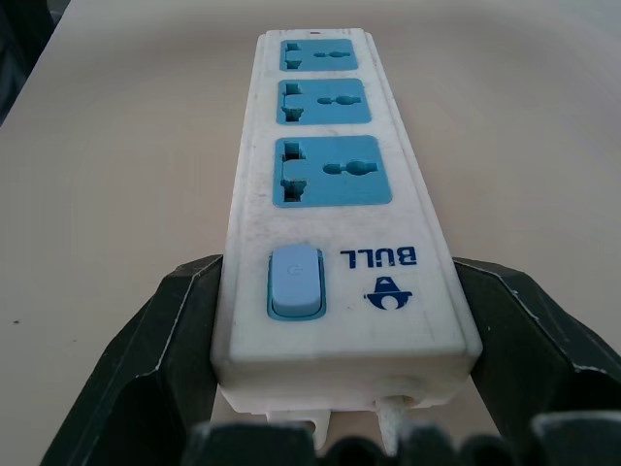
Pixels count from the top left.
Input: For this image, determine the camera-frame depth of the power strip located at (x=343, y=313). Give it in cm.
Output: Estimated at 7.8 centimetres.
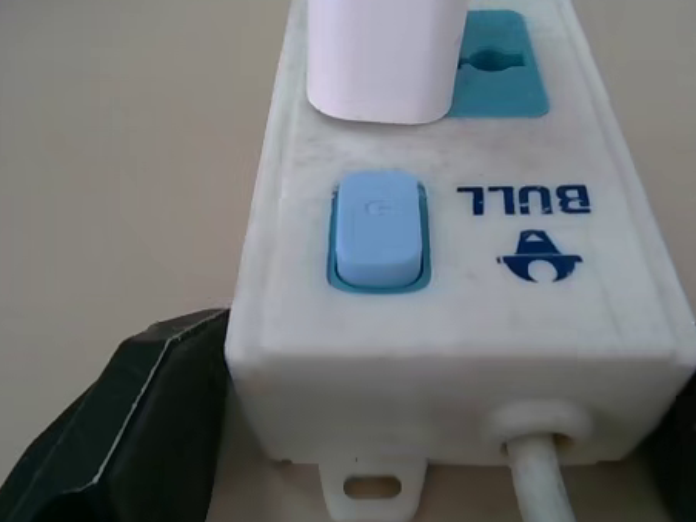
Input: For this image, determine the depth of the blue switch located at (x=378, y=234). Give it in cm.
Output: Estimated at 7.8 centimetres.
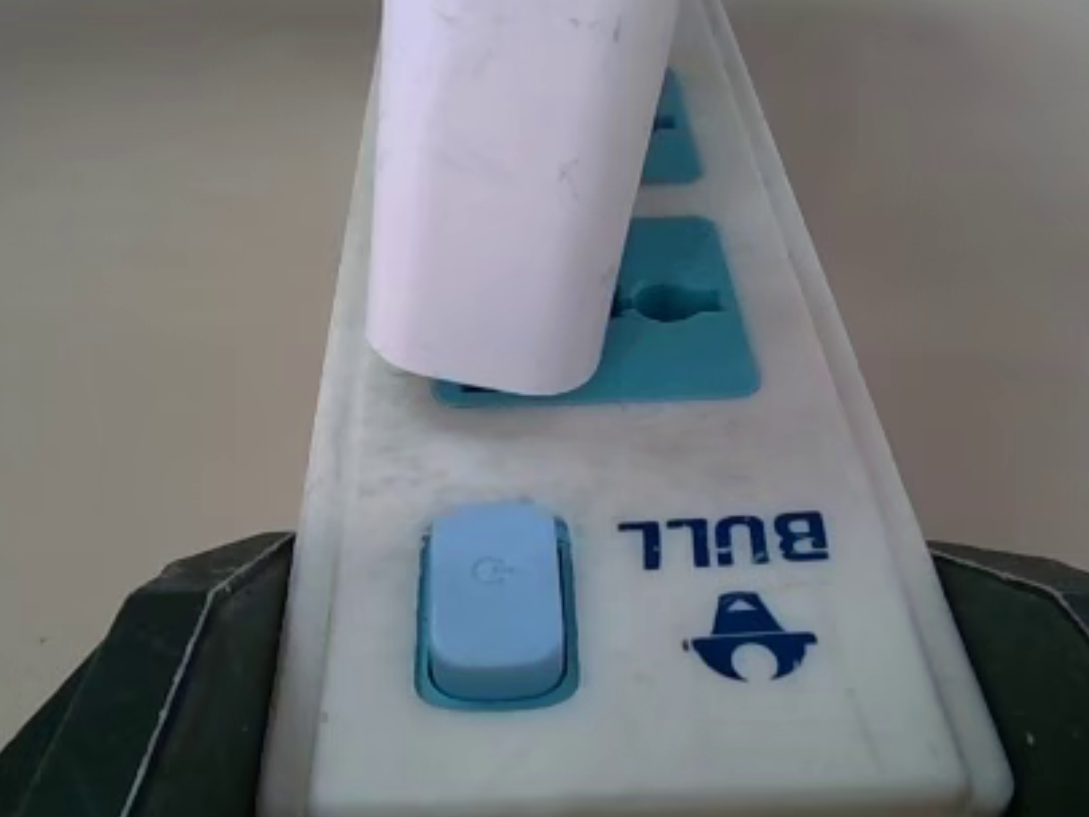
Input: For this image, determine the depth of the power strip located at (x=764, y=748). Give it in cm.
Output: Estimated at 7.6 centimetres.
